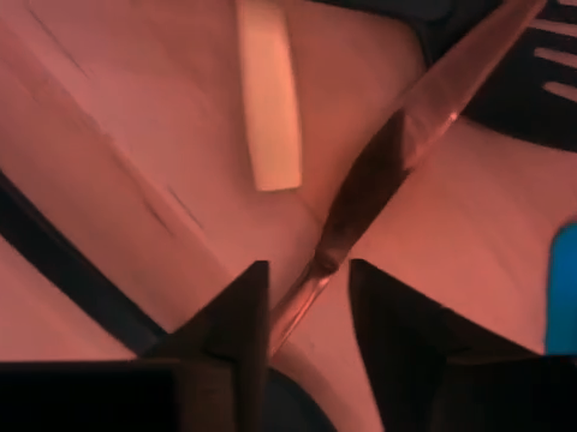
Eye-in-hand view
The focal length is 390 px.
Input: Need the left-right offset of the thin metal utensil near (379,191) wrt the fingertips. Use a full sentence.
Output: The left/right gap between the gripper fingers and the thin metal utensil near (379,191) measures 2.6 cm right.
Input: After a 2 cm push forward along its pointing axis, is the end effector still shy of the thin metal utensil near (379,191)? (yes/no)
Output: Yes.
